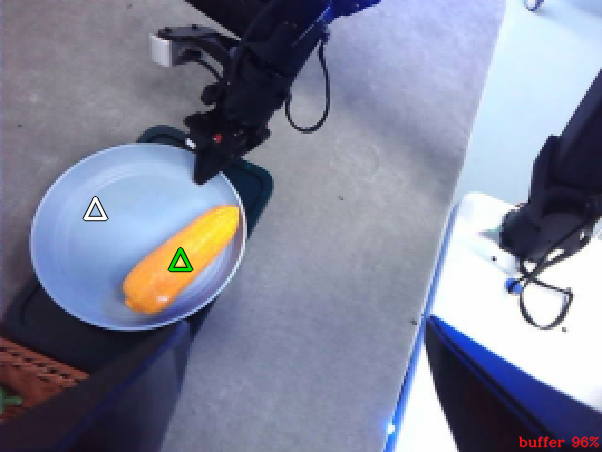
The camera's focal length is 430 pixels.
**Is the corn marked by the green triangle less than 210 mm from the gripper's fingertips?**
no

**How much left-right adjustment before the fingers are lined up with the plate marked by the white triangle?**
The sideways correction needed to align the end effector with the plate marked by the white triangle is 224 mm to the left.

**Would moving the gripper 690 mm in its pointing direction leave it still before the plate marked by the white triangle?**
no

